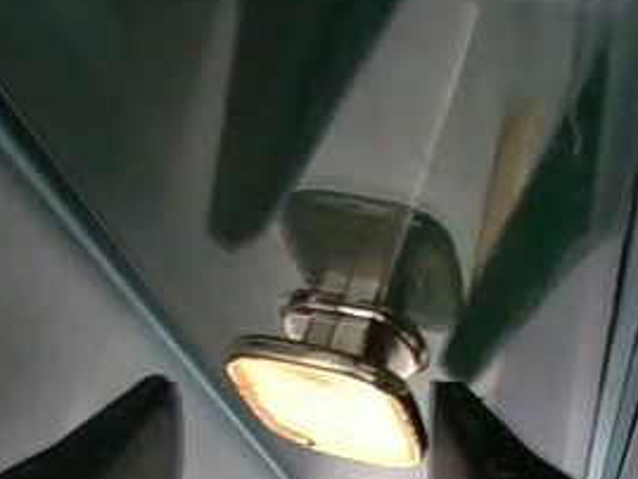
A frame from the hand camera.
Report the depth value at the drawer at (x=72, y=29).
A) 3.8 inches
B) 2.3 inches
A) 3.8 inches
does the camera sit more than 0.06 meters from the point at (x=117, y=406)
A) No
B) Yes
B) Yes
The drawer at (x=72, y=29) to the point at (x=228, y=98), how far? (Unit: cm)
1.7 centimeters
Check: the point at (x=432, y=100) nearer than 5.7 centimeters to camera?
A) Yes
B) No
B) No
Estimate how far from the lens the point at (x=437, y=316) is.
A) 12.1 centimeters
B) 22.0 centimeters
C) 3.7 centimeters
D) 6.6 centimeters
A) 12.1 centimeters
